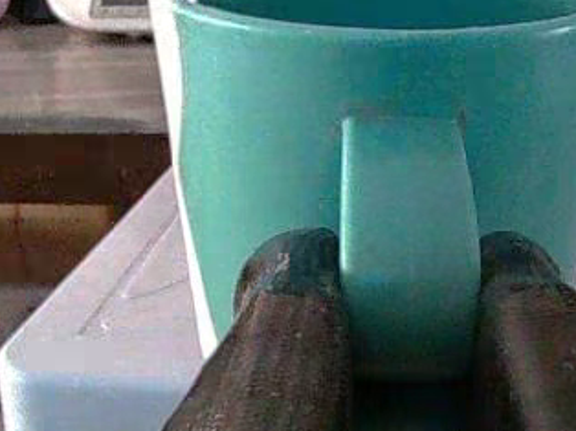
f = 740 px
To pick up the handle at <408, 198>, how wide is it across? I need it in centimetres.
Roughly 1.5 centimetres.
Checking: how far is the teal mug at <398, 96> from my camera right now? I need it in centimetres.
Roughly 9.4 centimetres.
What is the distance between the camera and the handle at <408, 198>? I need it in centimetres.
Roughly 8.3 centimetres.
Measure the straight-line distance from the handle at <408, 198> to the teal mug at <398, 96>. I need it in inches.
Roughly 0.7 inches.
